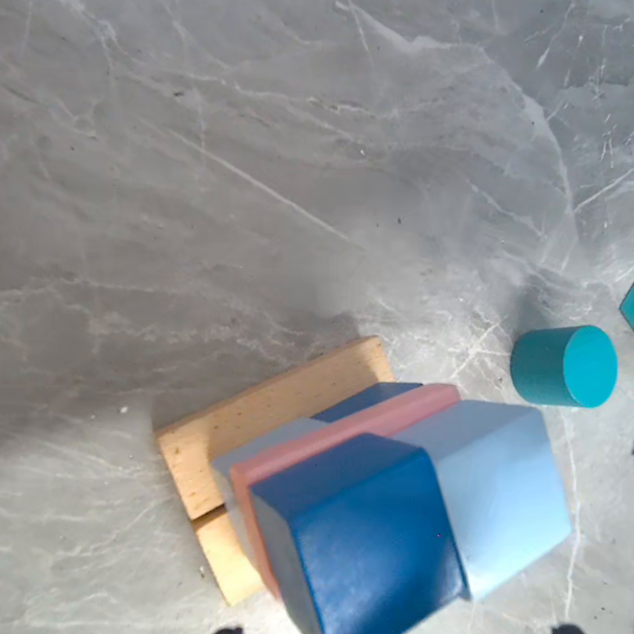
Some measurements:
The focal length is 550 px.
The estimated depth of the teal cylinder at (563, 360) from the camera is 20.8cm.
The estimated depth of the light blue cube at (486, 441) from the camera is 11.4cm.
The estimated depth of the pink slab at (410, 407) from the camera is 14.1cm.
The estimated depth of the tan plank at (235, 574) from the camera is 16.2cm.
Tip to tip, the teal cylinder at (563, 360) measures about 4.2cm.
